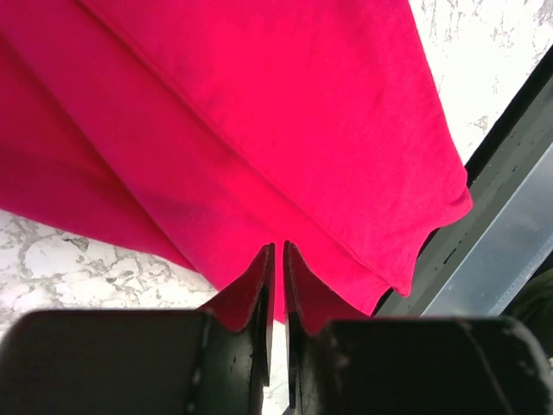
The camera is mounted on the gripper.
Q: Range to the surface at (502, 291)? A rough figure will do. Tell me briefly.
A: 0.66m from the camera.
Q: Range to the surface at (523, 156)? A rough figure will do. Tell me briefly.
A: 0.39m from the camera.
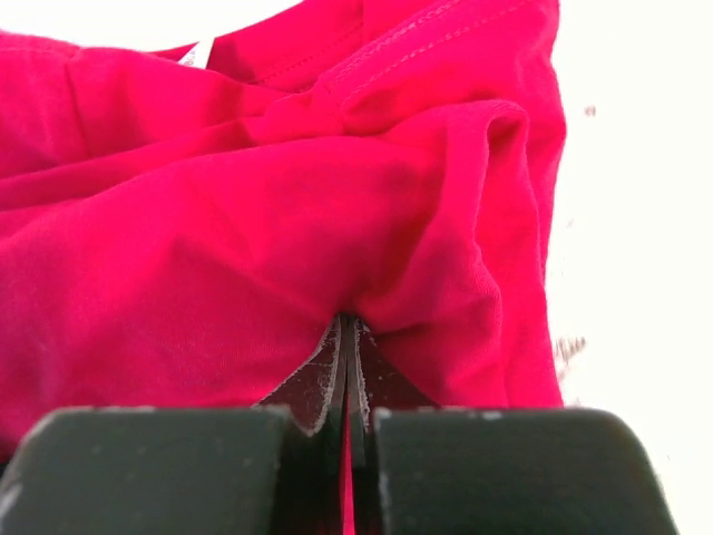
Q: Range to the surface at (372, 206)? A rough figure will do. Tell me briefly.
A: 0.13m from the camera.
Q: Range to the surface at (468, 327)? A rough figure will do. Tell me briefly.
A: 0.13m from the camera.
